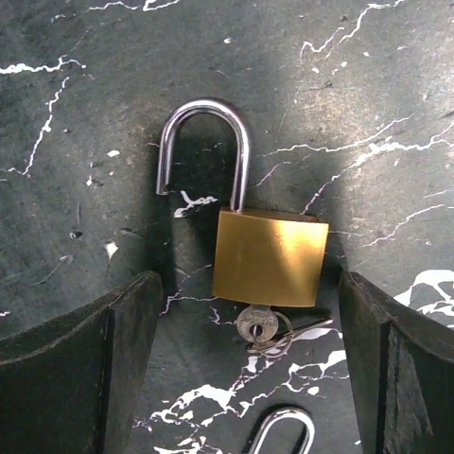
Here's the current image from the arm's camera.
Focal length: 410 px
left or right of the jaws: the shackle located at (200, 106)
left
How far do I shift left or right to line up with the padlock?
0.8 cm right
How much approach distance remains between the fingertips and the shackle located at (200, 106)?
3.5 cm
